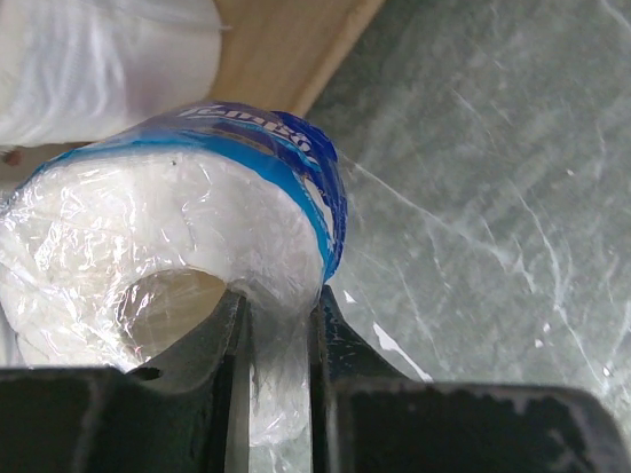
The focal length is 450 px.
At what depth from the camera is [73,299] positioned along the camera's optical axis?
123 millimetres

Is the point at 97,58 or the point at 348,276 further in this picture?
the point at 348,276

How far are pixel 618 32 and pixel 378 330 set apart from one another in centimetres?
20.8

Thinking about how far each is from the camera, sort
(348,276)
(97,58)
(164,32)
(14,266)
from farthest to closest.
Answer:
(348,276), (164,32), (97,58), (14,266)

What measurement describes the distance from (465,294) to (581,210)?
3.06 inches

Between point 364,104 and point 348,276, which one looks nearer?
point 364,104

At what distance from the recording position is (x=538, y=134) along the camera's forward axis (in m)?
0.24

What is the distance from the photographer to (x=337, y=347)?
87mm

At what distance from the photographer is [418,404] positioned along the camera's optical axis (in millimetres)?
40

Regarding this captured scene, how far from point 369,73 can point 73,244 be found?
205 millimetres

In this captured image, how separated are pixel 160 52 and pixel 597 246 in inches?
9.30

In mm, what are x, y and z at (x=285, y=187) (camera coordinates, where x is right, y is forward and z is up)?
(-8, 114, 12)

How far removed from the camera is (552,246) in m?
0.24

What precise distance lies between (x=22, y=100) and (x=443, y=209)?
21.4cm

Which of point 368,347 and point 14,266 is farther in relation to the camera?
point 14,266

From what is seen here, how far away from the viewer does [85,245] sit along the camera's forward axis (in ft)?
0.39

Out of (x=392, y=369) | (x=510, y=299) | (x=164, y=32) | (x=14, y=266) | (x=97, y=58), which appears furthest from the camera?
(x=510, y=299)

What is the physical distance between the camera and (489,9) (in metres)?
0.23

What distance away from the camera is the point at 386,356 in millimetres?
84

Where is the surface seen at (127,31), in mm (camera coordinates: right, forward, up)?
(-76, 179, 83)

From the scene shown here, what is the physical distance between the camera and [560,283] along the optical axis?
24.6 centimetres

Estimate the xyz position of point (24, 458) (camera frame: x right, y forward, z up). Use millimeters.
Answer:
(-23, 34, -18)

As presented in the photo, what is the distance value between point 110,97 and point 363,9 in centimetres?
11.8
